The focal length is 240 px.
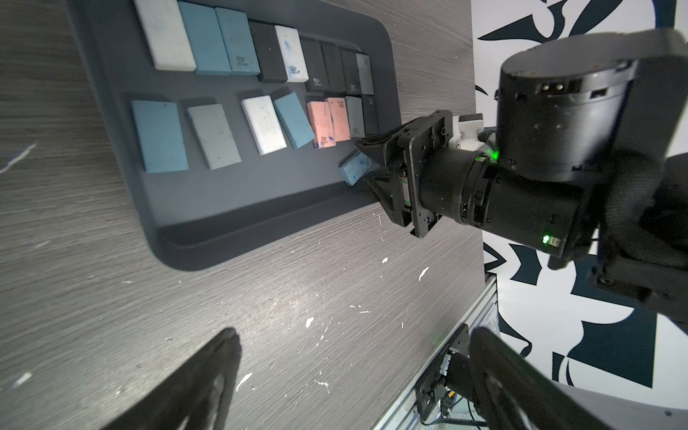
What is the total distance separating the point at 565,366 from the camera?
2.045 feet

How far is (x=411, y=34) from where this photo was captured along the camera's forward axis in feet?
1.28

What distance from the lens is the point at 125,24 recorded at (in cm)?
16.0

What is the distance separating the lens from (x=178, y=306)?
0.611 ft

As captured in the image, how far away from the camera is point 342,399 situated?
0.31 meters

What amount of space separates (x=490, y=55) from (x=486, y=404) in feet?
2.32

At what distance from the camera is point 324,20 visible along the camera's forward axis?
0.794 feet

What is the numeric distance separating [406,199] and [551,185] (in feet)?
0.33

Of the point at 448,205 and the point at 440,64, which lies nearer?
the point at 448,205

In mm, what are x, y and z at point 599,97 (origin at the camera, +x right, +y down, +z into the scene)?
(112, -46, 107)

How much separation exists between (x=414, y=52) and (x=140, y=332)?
0.47 m

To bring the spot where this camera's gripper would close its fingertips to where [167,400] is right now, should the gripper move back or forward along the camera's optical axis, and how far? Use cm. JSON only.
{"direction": "back", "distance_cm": 3.4}

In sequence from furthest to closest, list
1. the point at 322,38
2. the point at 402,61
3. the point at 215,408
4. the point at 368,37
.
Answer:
the point at 402,61, the point at 368,37, the point at 322,38, the point at 215,408

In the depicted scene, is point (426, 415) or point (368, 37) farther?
point (426, 415)

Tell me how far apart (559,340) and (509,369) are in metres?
0.79

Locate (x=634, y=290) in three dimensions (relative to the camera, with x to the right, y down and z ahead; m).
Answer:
(0.141, 0.039, 0.118)

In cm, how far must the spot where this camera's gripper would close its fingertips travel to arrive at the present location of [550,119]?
13.7

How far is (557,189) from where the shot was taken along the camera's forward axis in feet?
0.46

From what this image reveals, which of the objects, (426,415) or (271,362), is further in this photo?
(426,415)

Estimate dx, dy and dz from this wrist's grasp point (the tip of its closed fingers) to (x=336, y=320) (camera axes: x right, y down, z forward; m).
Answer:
(-0.017, 0.081, 0.200)

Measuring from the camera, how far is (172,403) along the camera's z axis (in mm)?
62

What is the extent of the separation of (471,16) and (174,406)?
742 millimetres

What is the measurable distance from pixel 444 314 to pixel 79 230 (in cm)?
53.4

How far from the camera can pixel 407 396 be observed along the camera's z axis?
0.41 meters

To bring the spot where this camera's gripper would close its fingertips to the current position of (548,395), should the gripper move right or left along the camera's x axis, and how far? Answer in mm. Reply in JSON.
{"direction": "right", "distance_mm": 51}

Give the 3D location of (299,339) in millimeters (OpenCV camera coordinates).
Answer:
(-55, 135, 260)

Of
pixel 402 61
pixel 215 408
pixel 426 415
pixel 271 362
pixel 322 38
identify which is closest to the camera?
pixel 215 408
